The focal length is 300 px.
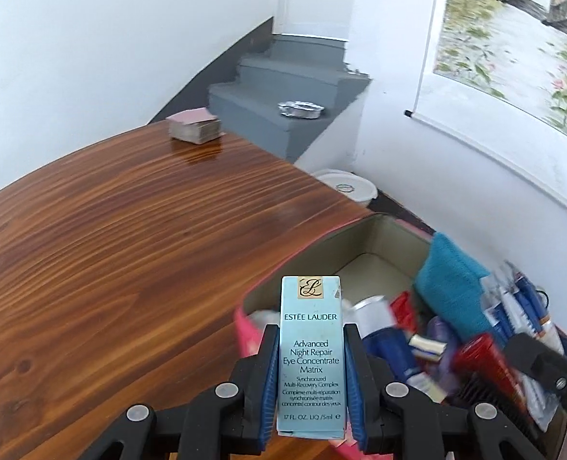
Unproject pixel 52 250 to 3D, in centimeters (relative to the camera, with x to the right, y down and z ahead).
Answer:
(-30.1, 1.8, 29.9)

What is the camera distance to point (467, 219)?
3.455 ft

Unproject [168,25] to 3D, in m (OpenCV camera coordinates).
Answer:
(-0.692, -1.208, 1.339)

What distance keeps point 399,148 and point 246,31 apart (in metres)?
1.291

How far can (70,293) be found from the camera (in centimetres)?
25.1

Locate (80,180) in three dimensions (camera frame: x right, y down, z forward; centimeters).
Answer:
(-36.3, -9.7, 43.6)

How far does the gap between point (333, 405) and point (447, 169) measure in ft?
3.981

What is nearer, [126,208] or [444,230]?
[126,208]

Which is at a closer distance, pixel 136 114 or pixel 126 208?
pixel 126 208

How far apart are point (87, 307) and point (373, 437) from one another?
28.5 cm

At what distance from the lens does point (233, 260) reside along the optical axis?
0.988 ft

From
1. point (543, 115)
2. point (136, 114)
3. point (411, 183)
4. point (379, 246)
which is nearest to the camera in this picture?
point (379, 246)

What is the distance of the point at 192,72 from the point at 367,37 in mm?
1065

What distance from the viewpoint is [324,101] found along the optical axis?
1.280 m

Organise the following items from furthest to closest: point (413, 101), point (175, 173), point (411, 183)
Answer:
point (411, 183) → point (413, 101) → point (175, 173)

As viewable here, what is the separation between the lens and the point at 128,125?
156.6cm

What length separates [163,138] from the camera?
22.25 inches

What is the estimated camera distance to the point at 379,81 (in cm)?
119.9

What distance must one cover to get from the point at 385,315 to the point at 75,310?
0.919 feet

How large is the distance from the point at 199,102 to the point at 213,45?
39.6 cm

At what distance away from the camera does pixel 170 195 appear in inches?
15.50

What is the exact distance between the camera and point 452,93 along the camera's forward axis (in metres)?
0.916

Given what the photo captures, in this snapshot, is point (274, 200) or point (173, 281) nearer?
point (173, 281)
